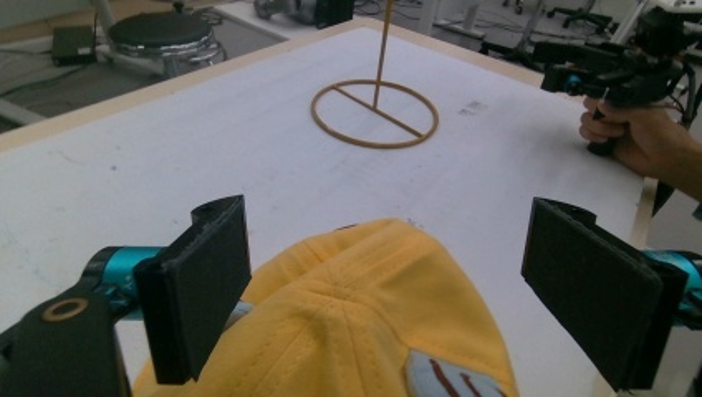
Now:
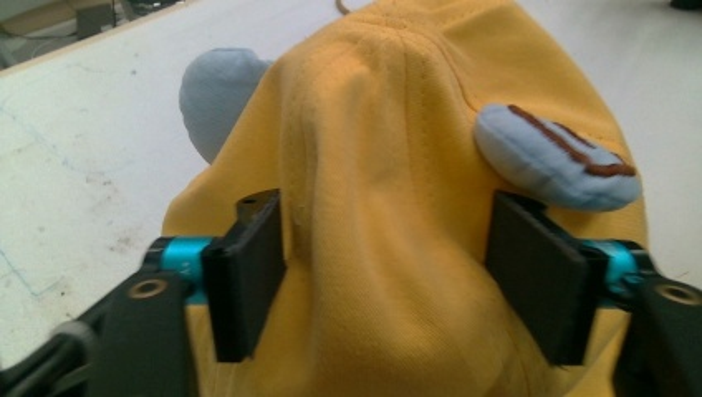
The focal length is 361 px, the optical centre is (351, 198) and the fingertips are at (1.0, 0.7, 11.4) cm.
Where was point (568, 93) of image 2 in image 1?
[471, 321]
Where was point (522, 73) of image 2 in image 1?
[439, 306]
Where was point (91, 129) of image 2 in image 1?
[66, 232]
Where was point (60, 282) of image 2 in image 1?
out of view
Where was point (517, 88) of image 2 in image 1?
[435, 318]
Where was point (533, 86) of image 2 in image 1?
[447, 316]
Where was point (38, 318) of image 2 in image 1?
out of view
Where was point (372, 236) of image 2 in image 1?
out of view
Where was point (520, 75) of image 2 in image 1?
[438, 307]
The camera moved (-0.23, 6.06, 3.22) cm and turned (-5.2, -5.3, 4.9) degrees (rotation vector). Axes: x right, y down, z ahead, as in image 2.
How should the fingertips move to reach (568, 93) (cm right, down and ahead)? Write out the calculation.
In image 1: (471, 321)
Lens distortion: small
Without the rotation = (471, 321) rotated by (5.2, 5.3, -4.9) degrees = (515, 277)
Disparity in y = 277 - 93 = 184 px
Pixels from centre = 277 - 198 = 79 px
Depth = (focal length * move down - pixels from centre * move ahead) / disparity = (361 * 6.06 - 79 * 3.22) / 184 = (2187.66 - 254.38) / 184 = 1933.28 / 184 = 10.5 cm
Right of the camera = (x - centre x) * depth / focal length = (568 - 351) * 10.5 / 361 = 6.3 cm
Down from the camera = (y - centre y) * depth / focal length = (93 - 198) * 10.5 / 361 = -3.1 cm
From the fingertips = (right, down, depth) - fingertips = (6.3, -3.1, 10.5) - (1.0, 0.7, 11.4) = (5.3, -3.8, -0.9) cm
Between the fingers? no
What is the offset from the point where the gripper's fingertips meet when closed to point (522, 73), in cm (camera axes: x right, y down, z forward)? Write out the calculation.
In image 1: (439, 306)
Lens distortion: small
Without the rotation = (439, 306) rotated by (5.2, 5.3, -4.9) degrees = (481, 264)
Disparity in y = 264 - 73 = 191 px
Pixels from centre = 264 - 198 = 66 px
Depth = (focal length * move down - pixels from centre * move ahead) / disparity = (361 * 6.06 - 66 * 3.22) / 191 = (2187.66 - 212.52) / 191 = 1975.14 / 191 = 10.3 cm
Right of the camera = (x - centre x) * depth / focal length = (522 - 351) * 10.3 / 361 = 4.9 cm
Down from the camera = (y - centre y) * depth / focal length = (73 - 198) * 10.3 / 361 = -3.6 cm
From the fingertips = (right, down, depth) - fingertips = (4.9, -3.6, 10.3) - (1.0, 0.7, 11.4) = (3.9, -4.3, -1.1) cm
Between the fingers? no
